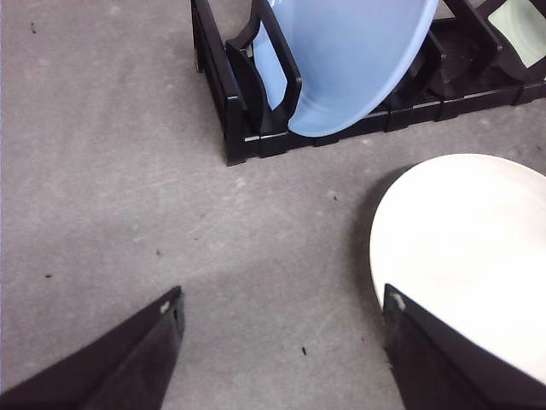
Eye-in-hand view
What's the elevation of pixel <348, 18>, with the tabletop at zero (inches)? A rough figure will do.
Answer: about 4 inches
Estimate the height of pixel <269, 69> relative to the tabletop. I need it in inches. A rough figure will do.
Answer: about 1 inch
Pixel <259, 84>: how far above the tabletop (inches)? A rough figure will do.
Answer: about 1 inch
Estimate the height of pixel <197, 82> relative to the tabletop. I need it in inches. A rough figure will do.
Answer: about 0 inches
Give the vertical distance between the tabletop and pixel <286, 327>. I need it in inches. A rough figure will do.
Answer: about 0 inches
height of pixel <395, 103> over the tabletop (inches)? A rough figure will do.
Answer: about 1 inch
